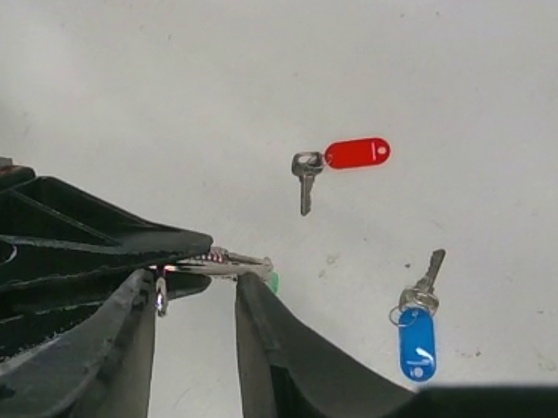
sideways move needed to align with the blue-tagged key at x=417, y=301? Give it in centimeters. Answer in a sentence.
Lining my fingers up with the blue-tagged key at x=417, y=301 takes a sideways move of 15.0 cm right.
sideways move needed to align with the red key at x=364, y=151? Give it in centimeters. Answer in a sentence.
Lining my fingers up with the red key at x=364, y=151 takes a sideways move of 12.7 cm right.
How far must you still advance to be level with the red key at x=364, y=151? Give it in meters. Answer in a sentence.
The forward offset of the red key at x=364, y=151 from the gripper's fingertips along the gripper's pointing direction is 0.242 m.
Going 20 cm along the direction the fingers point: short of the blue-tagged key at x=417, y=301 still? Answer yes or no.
No
